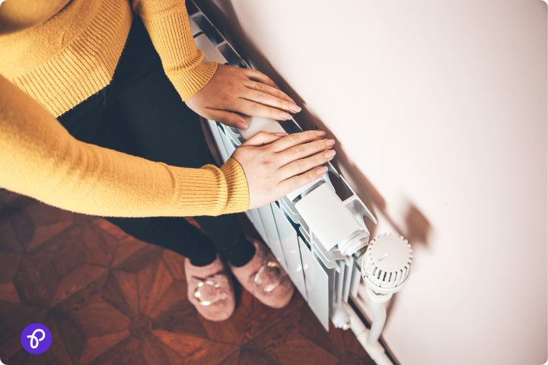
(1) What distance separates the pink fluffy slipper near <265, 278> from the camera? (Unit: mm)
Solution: Around 1140 mm.
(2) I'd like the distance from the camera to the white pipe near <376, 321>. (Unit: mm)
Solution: Around 740 mm.
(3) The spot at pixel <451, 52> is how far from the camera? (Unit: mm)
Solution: Around 364 mm.
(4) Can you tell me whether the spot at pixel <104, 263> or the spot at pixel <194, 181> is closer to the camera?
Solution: The spot at pixel <194, 181>.
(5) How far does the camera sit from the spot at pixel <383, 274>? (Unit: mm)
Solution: Around 498 mm.
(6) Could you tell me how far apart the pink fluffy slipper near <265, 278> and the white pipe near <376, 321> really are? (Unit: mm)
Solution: Around 453 mm.
